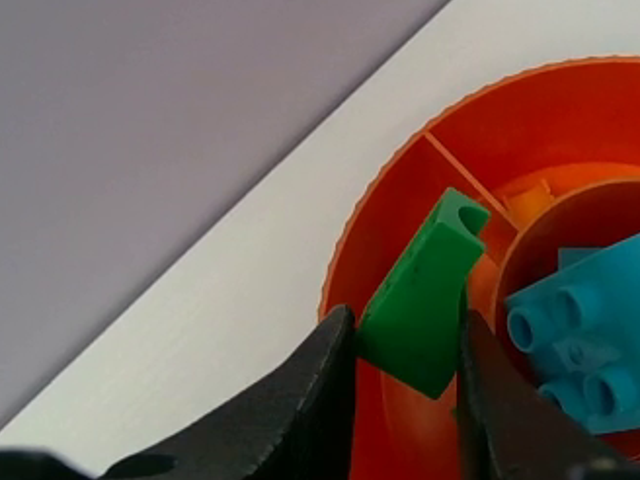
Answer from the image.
From the camera, how far is pixel (x=637, y=160)?
Somewhere near 21.4 cm.
Estimate the camera's range to pixel (x=363, y=201).
About 19.6 cm.
Say the depth of pixel (x=334, y=178).
Close to 30.3 cm.
Looking at this photo, what's the depth of pixel (x=82, y=430)?
Close to 29.2 cm.
